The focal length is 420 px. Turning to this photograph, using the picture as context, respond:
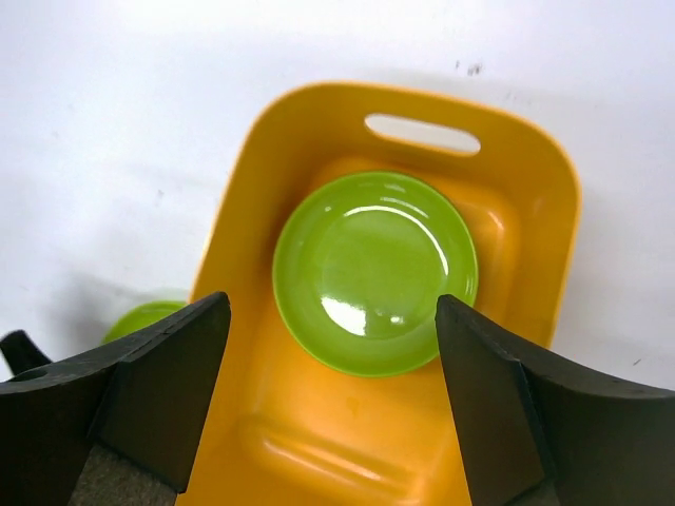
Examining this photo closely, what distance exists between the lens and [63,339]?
0.414 meters

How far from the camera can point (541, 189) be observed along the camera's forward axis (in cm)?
26.7

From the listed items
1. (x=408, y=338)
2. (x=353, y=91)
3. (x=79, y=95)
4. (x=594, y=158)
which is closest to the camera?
(x=353, y=91)

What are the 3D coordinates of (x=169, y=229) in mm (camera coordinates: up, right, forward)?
(20, -173, 403)

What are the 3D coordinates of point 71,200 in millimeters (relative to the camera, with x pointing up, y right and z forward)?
(52, -290, 431)

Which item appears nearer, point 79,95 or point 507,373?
point 507,373

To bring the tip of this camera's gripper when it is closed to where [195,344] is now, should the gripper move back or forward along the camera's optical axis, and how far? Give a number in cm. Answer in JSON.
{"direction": "back", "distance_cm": 3.2}

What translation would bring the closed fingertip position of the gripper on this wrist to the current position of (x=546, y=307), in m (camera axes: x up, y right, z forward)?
(-0.013, 0.119, 0.083)

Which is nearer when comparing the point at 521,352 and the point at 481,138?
the point at 521,352

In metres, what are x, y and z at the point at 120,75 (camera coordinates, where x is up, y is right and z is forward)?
(0.186, -0.240, 0.435)

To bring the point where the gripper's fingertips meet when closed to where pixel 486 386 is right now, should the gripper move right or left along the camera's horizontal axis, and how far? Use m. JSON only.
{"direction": "right", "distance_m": 0.038}

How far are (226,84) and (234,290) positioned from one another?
0.730 ft

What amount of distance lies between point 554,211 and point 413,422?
196 mm

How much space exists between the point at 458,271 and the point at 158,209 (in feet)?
0.964

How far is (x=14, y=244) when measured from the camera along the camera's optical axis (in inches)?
17.31

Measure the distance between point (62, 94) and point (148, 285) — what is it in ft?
0.792

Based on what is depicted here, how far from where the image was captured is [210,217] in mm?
395

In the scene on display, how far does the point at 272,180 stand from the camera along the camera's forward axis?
0.994 feet

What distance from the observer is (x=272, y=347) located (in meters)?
0.356

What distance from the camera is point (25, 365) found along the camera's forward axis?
31.0cm

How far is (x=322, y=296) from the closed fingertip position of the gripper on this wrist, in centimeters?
16.5

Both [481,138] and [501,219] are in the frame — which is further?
[501,219]

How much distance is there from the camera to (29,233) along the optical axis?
1.435 ft

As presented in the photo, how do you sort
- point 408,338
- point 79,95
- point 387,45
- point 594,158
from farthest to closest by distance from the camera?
1. point 79,95
2. point 387,45
3. point 594,158
4. point 408,338

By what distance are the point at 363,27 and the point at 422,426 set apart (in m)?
0.356

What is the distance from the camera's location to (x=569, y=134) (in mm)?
335

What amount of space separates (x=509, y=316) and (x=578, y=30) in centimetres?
24.6
